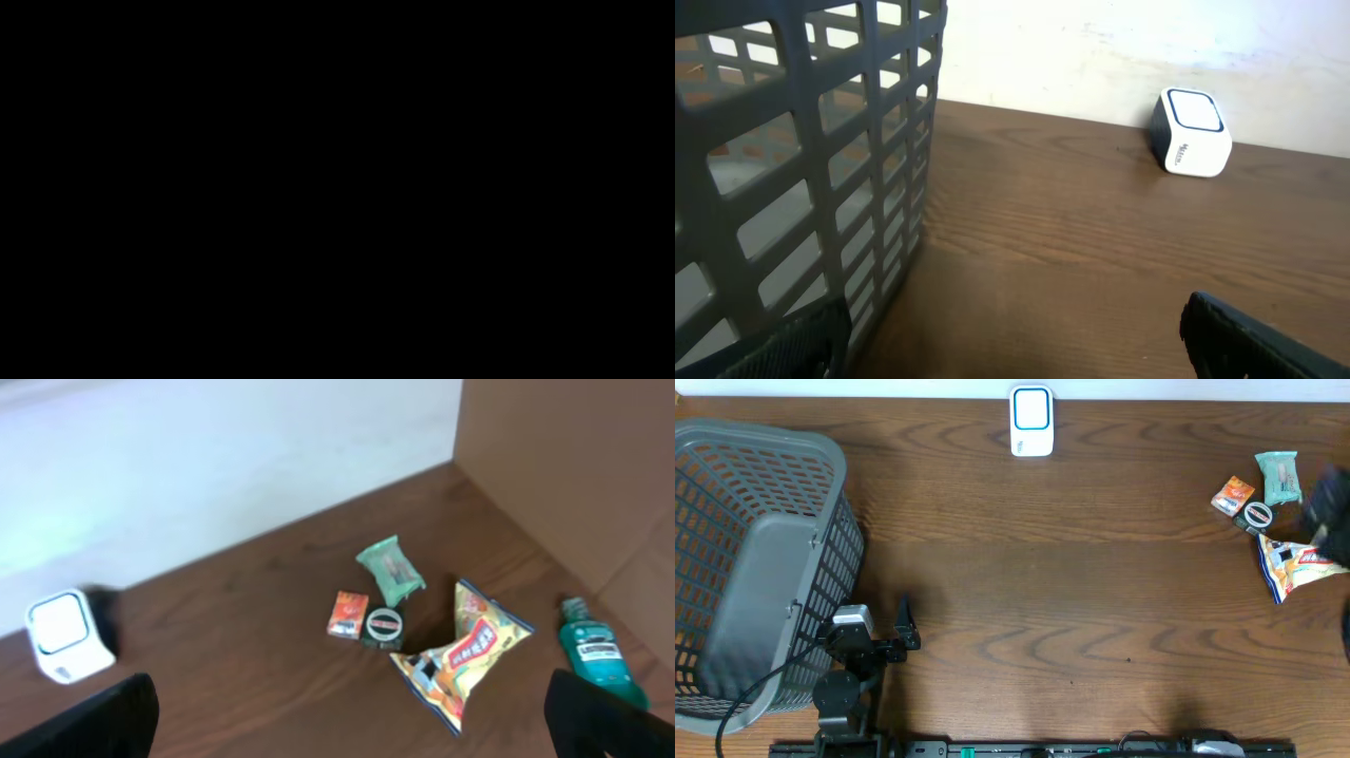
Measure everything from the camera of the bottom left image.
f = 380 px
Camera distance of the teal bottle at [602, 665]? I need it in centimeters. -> 52.3 cm
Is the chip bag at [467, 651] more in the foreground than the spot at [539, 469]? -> Yes
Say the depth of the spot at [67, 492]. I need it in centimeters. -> 54.8 cm
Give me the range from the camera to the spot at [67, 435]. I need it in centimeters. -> 49.9 cm
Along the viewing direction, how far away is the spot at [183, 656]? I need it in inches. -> 24.9 in
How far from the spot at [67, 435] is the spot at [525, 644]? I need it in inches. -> 28.3 in
